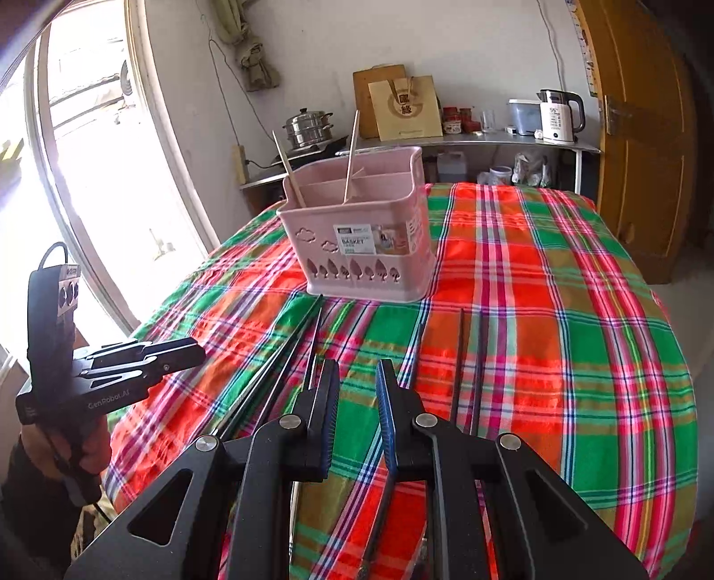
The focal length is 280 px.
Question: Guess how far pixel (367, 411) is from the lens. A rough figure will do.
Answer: 20 centimetres

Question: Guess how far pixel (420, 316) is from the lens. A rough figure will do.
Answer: 26 centimetres

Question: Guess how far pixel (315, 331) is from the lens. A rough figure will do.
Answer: 27 centimetres

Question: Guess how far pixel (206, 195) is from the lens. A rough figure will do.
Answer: 124 centimetres

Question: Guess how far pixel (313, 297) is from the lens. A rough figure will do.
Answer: 32 centimetres

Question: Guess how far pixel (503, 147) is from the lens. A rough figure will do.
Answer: 118 centimetres

